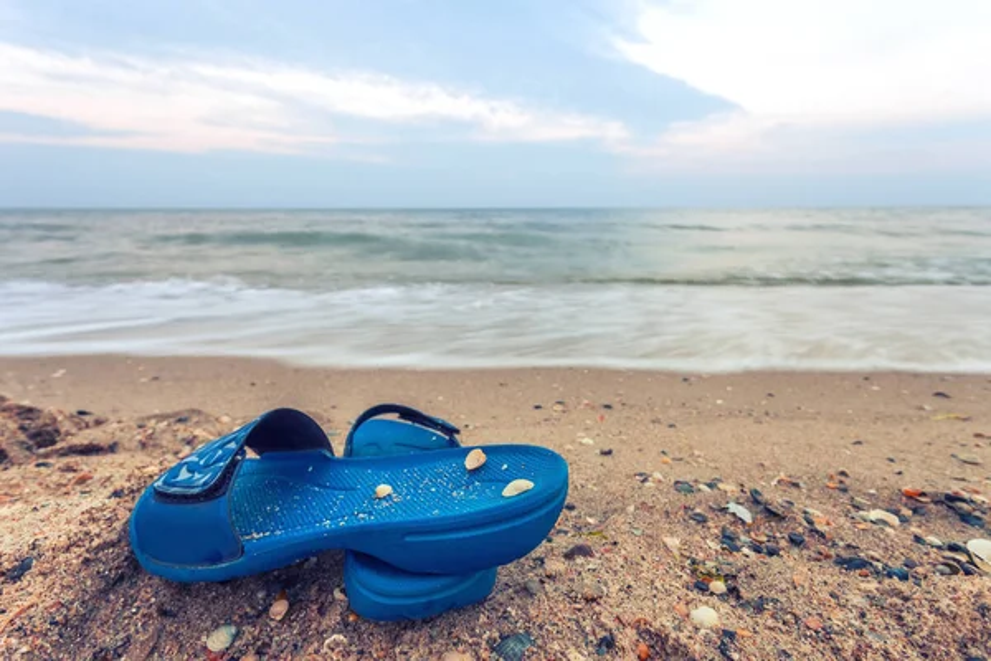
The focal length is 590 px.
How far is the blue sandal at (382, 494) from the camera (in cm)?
34.1
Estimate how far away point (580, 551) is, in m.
0.44
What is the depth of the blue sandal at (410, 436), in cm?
34.0
